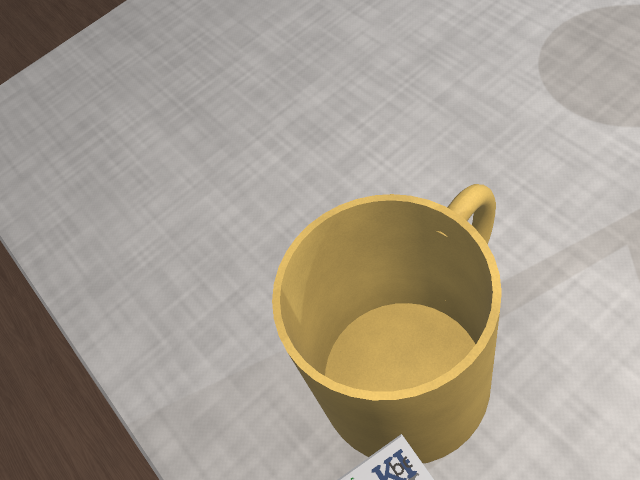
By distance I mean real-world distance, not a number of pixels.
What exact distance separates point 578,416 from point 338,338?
11.8cm

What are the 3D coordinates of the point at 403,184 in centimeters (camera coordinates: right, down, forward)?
(4.9, -3.3, 37.8)

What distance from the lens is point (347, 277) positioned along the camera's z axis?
0.299 metres

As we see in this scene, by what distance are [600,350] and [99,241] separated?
0.290 meters

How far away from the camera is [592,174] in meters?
0.358

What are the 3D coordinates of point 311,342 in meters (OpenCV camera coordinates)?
(-0.004, 0.047, 0.293)

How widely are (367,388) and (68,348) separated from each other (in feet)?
4.216

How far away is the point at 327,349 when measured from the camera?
322mm

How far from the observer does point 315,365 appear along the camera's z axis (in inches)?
11.79

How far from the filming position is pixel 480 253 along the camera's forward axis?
9.42 inches

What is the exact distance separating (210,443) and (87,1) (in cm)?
212.7

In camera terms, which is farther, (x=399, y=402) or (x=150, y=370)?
(x=150, y=370)

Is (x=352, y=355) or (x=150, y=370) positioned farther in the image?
(x=150, y=370)

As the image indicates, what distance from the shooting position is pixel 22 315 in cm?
151.5

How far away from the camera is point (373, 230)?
27.4 cm

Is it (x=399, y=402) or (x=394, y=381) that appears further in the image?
(x=394, y=381)

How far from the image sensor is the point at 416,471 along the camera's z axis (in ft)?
0.675

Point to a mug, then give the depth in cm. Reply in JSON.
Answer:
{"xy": [395, 318], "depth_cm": 33.1}
